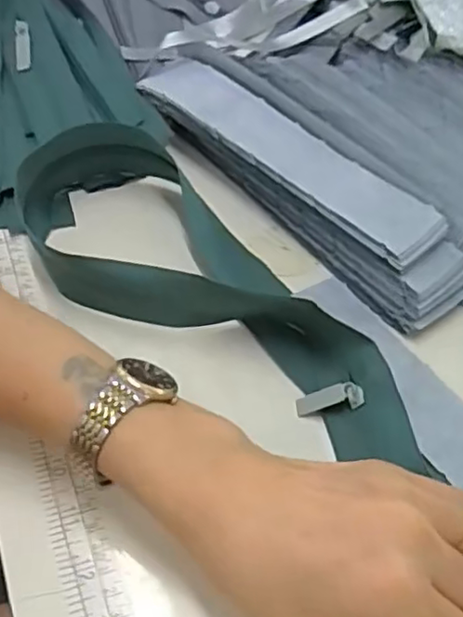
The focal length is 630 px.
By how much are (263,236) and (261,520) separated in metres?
0.219

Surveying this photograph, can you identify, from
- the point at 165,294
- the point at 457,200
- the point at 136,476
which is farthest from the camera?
the point at 457,200

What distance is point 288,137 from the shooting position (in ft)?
1.302

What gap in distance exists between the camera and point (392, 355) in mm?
338

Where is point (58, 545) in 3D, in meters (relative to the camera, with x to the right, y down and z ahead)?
(-0.077, 0.105, 0.267)

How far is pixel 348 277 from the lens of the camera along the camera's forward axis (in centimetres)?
37.1

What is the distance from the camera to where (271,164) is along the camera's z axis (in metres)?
0.381

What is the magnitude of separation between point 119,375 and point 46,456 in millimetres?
70

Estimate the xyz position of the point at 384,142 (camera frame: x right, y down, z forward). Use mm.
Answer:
(93, -99, 398)

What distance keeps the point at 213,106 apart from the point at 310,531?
0.290 m

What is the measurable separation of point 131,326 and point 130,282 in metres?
0.032

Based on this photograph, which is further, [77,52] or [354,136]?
[77,52]

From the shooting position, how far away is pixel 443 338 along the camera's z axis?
1.219ft

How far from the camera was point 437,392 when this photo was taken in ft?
1.053

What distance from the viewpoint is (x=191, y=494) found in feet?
0.742

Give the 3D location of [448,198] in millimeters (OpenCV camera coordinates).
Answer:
(125, -62, 374)

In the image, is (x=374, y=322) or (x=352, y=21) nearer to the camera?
(x=374, y=322)

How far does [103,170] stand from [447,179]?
0.211 meters

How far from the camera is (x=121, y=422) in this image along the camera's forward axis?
9.46 inches

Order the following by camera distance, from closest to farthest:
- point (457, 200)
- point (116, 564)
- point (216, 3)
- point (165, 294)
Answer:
point (116, 564) < point (165, 294) < point (457, 200) < point (216, 3)

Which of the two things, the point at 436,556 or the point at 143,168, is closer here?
the point at 436,556

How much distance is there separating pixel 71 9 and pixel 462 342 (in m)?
0.353

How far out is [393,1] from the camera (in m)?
0.466
